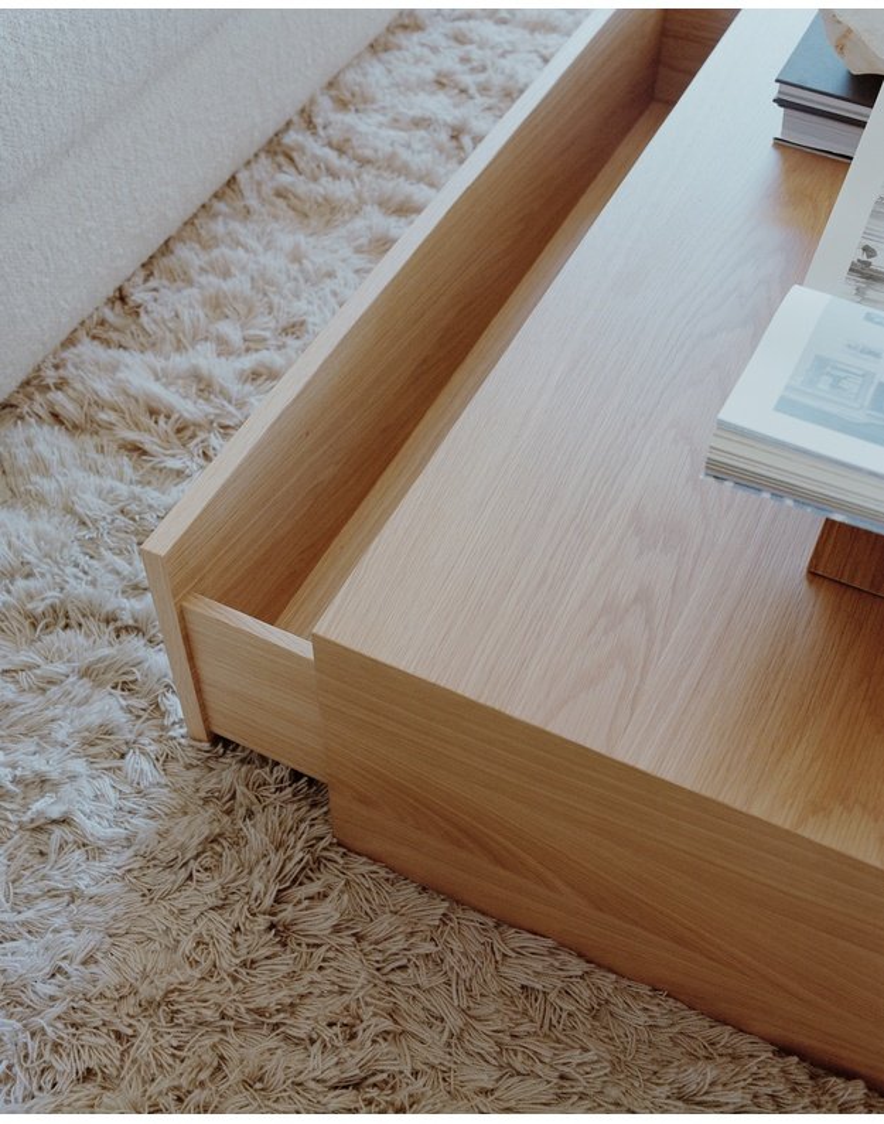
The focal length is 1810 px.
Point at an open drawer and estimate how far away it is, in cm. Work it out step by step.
Pixel: (398, 384)
Edges: (183, 707), (652, 10)
Span in the image = √((652 - 183)² + (707 - 10)²) = 840 px
Actual span ≈ 75.0 cm
Depth = focal length · actual span / span in the image = 1810 · 75.0 / 840 = 161.6 cm
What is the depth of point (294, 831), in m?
1.524
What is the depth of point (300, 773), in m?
1.561
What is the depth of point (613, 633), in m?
1.297
